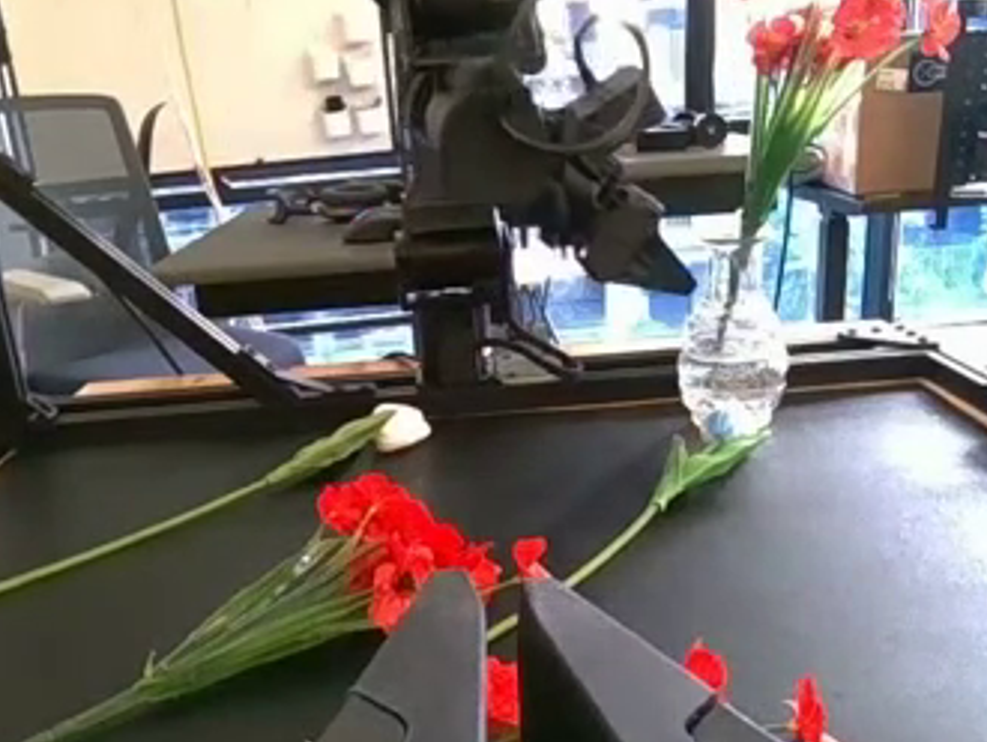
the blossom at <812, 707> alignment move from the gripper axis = right by 12 cm / down by 15 cm
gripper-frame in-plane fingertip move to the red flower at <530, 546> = right by 3 cm / down by 17 cm
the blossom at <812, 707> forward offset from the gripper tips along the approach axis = 20 cm
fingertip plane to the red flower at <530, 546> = 37 cm
